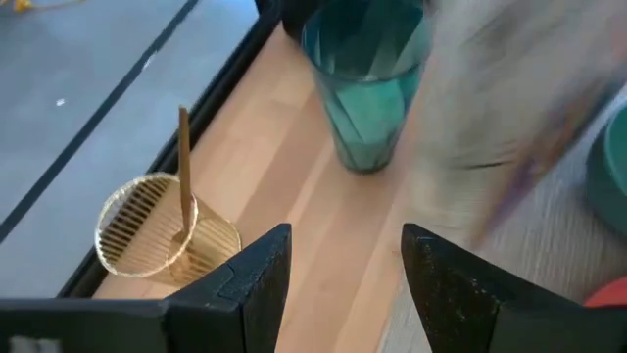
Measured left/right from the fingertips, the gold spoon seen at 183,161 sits 0.10 m to the left.
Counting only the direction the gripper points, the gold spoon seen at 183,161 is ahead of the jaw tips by 0.11 m.
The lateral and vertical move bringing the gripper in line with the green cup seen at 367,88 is 0.02 m to the right and 0.04 m up.
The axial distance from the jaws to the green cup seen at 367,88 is 0.12 m.
